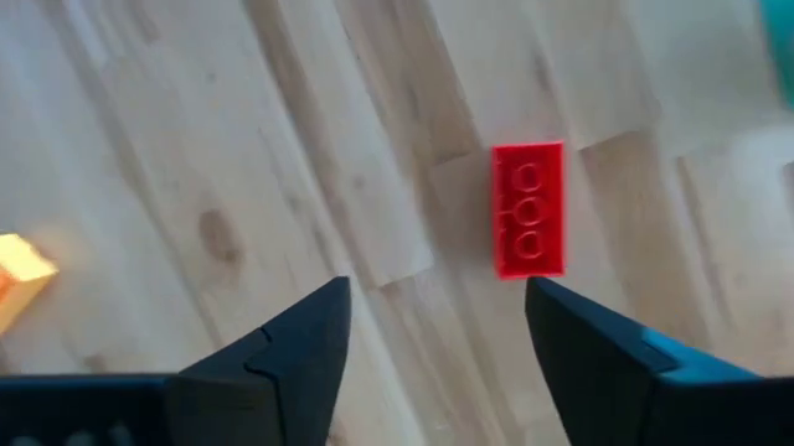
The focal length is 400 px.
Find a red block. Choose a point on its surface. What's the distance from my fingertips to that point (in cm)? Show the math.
Where the fingertips would meet: at (444, 292), depth ≈ 10.9 cm
Red block: at (527, 206), depth ≈ 19.2 cm
Ahead = object depth - fingertip depth = 19.2 - 10.9 = 8.3 cm
Right of the fingertips ≈ 4.8 cm
Down from the fingertips ≈ -2.7 cm
Distance = √(ahead² + right² + down²) = √(8.3² + 4.8² + (-2.7)²) = 10.0 cm
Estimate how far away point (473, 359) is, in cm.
22.5
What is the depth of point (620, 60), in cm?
19.8
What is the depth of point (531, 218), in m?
0.192
